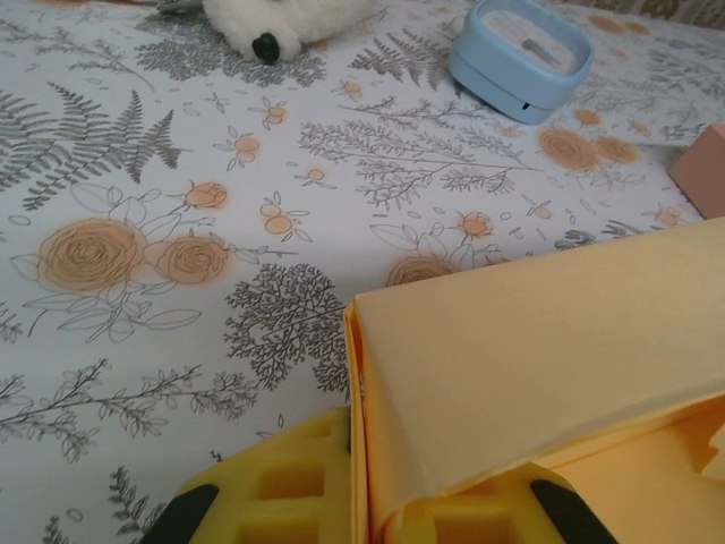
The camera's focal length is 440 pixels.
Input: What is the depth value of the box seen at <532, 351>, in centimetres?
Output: Roughly 6.6 centimetres.
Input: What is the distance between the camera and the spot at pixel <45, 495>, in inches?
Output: I'd estimate 5.2 inches.
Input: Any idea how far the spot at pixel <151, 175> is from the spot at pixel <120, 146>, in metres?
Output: Somewhere around 0.027 metres.
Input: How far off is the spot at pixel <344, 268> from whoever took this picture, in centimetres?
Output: The depth is 20.6 centimetres.
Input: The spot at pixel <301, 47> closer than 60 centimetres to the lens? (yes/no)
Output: Yes.
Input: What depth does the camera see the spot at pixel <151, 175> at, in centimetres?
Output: Somewhere near 21.8 centimetres.
